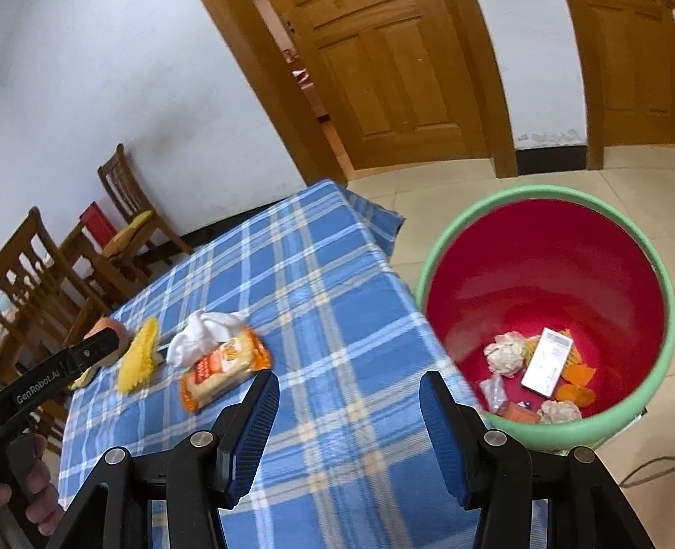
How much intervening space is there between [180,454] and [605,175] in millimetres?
1551

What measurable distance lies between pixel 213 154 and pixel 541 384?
166.1cm

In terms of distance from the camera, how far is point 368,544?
0.403ft

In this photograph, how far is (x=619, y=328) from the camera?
0.245 meters

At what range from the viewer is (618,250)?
21.5cm

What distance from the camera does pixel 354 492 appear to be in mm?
150

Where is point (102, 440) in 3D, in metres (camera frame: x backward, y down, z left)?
(-0.268, 0.197, 0.298)

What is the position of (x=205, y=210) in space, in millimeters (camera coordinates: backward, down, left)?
(-1788, -401, 812)

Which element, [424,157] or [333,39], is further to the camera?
[424,157]

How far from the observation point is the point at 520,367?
0.374 meters

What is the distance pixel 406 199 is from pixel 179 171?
4.169ft

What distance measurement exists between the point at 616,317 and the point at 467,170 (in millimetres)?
1255

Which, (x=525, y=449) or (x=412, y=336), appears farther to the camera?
(x=412, y=336)

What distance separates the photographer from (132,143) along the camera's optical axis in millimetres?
1470

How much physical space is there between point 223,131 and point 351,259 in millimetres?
1399

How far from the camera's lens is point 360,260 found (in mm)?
297

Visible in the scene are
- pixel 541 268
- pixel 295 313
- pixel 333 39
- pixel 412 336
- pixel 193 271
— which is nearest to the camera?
pixel 412 336

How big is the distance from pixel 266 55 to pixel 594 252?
1.399m

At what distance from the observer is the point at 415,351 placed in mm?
204

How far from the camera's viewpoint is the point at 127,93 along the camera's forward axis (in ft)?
4.009

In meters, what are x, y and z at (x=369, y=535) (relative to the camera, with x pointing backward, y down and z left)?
(-0.127, 0.142, -0.016)

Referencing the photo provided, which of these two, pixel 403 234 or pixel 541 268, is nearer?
pixel 541 268

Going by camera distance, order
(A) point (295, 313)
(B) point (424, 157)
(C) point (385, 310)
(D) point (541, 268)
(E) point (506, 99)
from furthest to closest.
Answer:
(B) point (424, 157)
(E) point (506, 99)
(D) point (541, 268)
(A) point (295, 313)
(C) point (385, 310)
